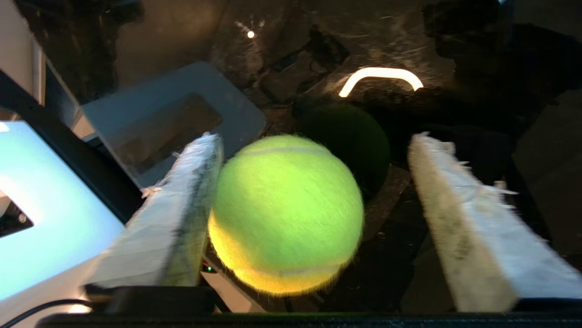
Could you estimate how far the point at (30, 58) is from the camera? 80.2 centimetres.
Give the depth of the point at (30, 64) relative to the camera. 82.2 centimetres.
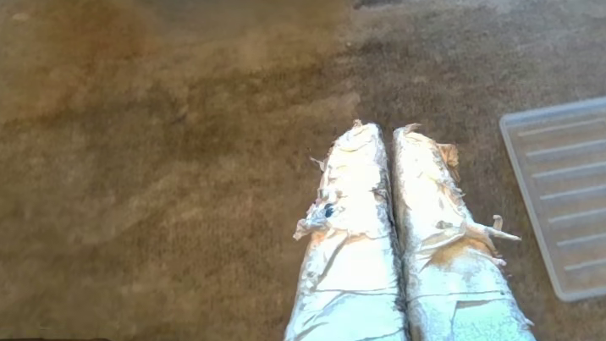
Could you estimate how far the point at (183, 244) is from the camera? 77.3 centimetres.
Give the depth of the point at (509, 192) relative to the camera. 74.6 centimetres.
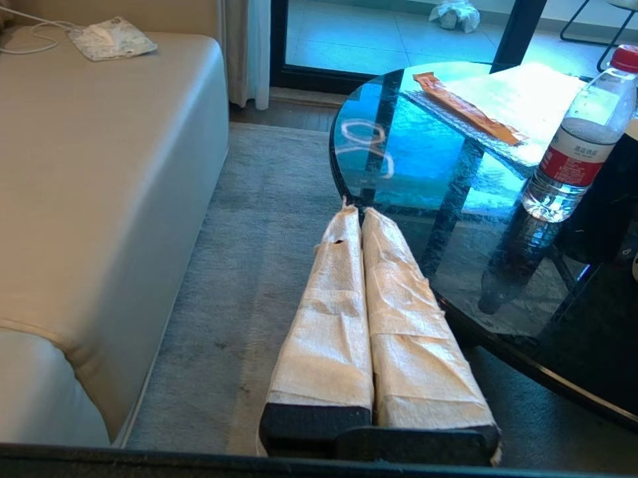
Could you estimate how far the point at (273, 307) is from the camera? 97.3 centimetres.
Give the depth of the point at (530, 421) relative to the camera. 82.5 centimetres.
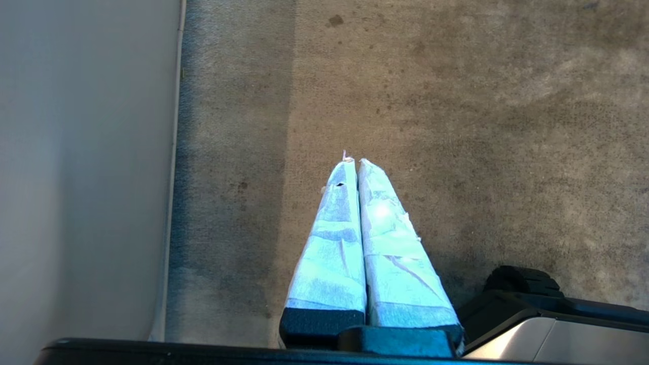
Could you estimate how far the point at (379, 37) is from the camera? 57.7 centimetres.
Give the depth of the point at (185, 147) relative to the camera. 57.9 centimetres.
